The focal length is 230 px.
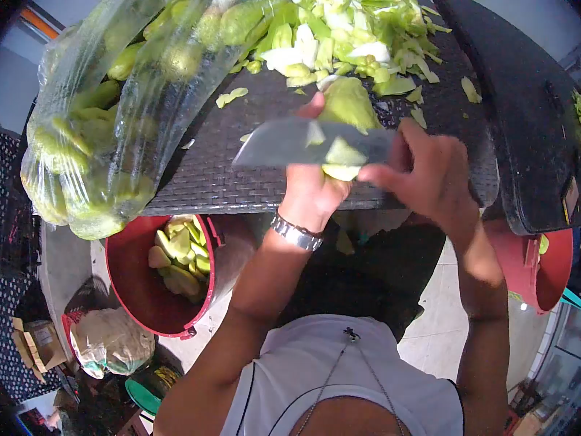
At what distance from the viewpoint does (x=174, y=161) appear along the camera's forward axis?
1.158 feet

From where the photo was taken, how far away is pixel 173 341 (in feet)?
3.350

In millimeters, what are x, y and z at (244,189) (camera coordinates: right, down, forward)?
(-70, -43, 333)

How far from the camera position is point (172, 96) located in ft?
0.836

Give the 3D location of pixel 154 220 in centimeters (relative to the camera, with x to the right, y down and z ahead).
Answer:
(-56.3, 1.2, 80.5)

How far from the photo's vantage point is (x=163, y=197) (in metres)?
0.353

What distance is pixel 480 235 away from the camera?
207mm

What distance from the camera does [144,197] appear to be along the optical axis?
0.292 meters

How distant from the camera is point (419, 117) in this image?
0.978ft

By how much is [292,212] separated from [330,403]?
0.693 ft

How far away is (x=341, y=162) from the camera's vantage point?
0.191 meters

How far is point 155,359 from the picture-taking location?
100.6 centimetres

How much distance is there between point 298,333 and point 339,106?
354 mm

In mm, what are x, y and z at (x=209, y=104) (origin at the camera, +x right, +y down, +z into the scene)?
(-150, -207, 354)

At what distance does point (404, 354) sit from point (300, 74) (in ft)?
4.320

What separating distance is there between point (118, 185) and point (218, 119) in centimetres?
20.1
